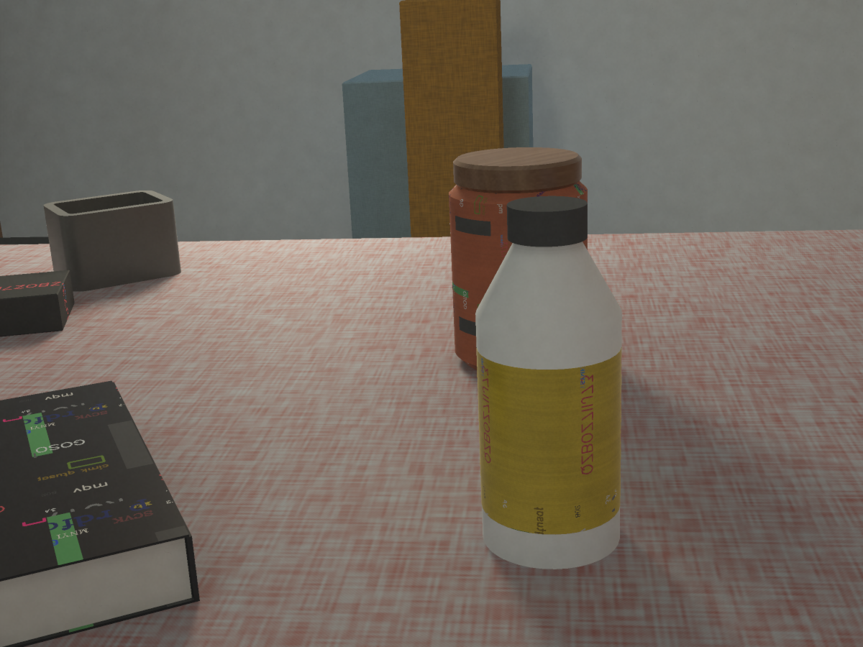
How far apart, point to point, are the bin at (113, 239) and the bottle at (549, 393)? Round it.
About 22 inches
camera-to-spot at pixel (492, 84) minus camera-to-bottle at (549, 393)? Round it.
About 90 inches
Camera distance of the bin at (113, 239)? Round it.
About 34 inches
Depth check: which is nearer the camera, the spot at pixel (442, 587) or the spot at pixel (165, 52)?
The spot at pixel (442, 587)
